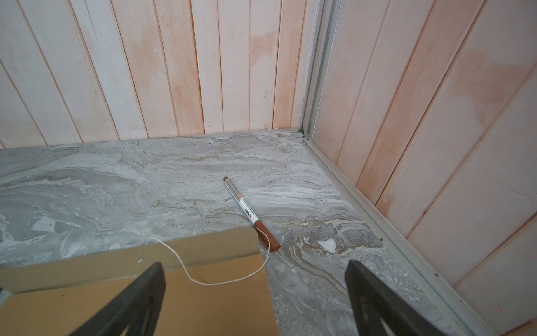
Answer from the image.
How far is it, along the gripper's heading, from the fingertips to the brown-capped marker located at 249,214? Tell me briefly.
Roughly 135 mm ahead of the tips.
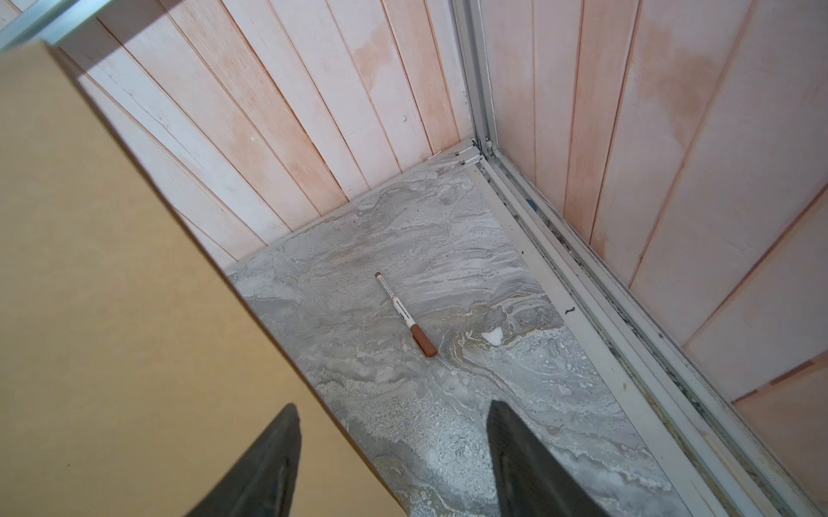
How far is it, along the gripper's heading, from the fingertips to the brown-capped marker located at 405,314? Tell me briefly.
Roughly 232 mm ahead of the tips.
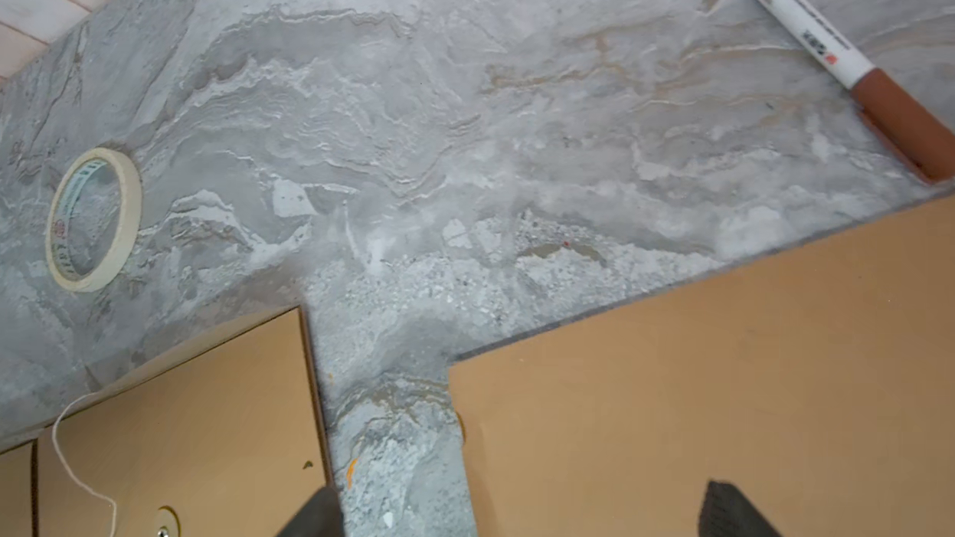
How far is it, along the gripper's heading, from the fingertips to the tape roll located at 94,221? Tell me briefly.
Roughly 265 mm ahead of the tips.
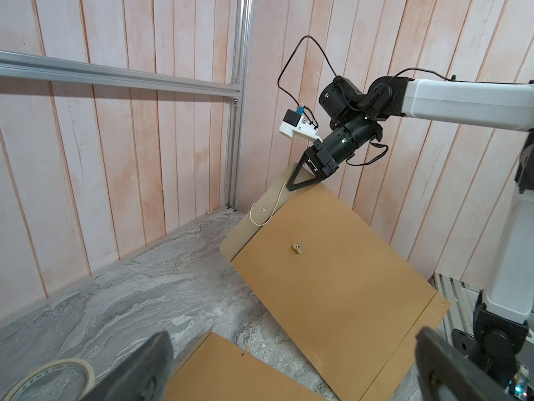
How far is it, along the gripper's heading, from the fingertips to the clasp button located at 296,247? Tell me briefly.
Roughly 323 mm ahead of the tips.
